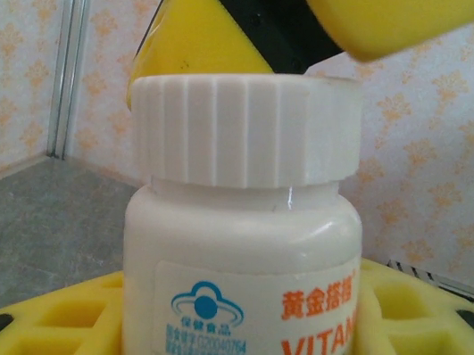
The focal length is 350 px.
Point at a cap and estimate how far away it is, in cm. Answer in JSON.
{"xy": [234, 131], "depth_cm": 4.6}
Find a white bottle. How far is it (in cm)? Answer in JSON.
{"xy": [244, 235], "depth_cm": 4.6}
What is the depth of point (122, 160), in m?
0.751
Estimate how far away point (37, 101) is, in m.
0.680
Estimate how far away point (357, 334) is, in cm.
5.5
